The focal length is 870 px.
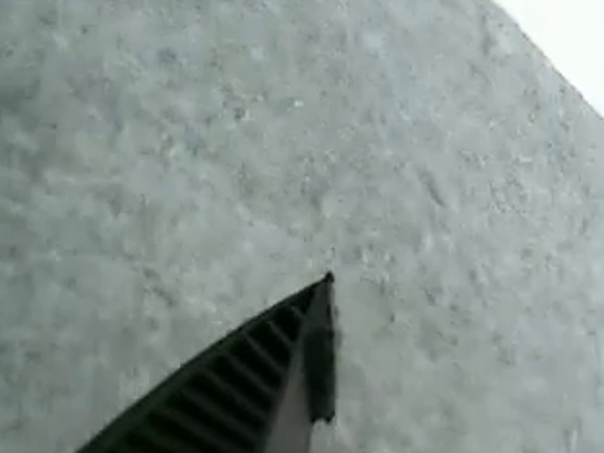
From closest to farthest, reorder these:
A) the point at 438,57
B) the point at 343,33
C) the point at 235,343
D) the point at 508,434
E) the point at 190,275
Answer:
the point at 235,343 → the point at 190,275 → the point at 508,434 → the point at 343,33 → the point at 438,57

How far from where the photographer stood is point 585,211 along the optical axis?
0.425 metres

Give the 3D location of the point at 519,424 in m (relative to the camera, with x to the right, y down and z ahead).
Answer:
(0.079, 0.072, 0.316)

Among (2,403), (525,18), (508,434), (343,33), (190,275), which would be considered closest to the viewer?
(2,403)

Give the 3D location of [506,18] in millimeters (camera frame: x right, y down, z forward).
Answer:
(109, -111, 454)

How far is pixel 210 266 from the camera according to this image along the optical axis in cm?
24.9

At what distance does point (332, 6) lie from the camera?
1.137 feet

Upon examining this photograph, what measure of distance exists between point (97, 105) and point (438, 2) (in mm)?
216

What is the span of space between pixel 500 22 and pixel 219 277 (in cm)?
26.3

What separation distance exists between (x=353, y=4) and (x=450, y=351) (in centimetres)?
14.9

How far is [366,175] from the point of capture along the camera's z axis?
0.317 metres

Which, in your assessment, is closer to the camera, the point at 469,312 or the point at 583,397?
the point at 469,312

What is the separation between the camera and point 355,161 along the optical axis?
0.315 m

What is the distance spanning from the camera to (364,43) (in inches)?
13.87

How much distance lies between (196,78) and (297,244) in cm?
6.2

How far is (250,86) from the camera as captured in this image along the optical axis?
293 millimetres

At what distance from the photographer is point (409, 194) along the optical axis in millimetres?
329

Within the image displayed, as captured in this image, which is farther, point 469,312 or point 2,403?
point 469,312

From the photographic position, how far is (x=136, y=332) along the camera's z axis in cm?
22.5

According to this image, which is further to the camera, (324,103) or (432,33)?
(432,33)

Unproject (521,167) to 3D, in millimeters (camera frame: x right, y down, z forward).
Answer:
(102, -27, 399)

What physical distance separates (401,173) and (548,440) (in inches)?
4.48

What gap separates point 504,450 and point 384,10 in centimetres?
18.9
